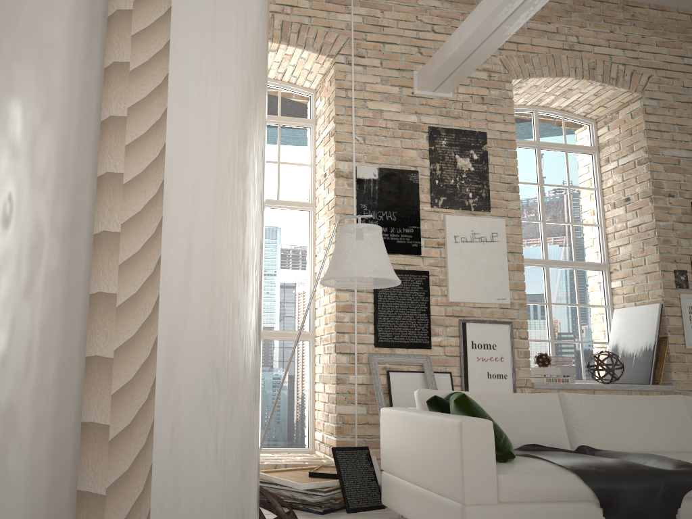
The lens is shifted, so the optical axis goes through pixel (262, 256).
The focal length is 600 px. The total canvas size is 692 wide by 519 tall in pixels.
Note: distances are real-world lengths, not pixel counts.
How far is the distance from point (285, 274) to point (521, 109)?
3.27 meters

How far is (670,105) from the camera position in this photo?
20.1 feet

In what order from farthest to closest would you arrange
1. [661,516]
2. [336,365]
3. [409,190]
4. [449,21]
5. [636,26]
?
[636,26]
[449,21]
[409,190]
[336,365]
[661,516]

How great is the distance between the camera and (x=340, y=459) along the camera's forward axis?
4.06 meters

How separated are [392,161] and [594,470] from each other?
314cm

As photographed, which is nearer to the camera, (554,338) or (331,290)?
(331,290)

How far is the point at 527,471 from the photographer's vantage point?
295 cm

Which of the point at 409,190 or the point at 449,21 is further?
the point at 449,21

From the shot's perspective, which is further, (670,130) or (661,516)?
(670,130)

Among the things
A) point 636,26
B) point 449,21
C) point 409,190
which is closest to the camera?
point 409,190

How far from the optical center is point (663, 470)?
120 inches

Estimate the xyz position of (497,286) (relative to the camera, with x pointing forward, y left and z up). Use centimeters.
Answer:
(537, -209, -27)

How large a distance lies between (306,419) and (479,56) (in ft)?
11.5

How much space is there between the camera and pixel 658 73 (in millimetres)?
6176

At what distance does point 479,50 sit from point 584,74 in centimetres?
181

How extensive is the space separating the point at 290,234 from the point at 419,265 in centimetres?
128

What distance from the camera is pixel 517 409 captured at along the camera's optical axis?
381 cm

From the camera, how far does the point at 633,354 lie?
5.79 m

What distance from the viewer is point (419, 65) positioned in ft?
18.7

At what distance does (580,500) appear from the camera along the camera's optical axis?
2.94m

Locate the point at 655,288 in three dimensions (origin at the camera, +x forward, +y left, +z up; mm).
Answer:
(5792, -3770, -312)

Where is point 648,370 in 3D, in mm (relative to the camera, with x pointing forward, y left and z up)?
(5556, -3555, -1054)

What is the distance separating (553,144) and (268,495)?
19.6 ft
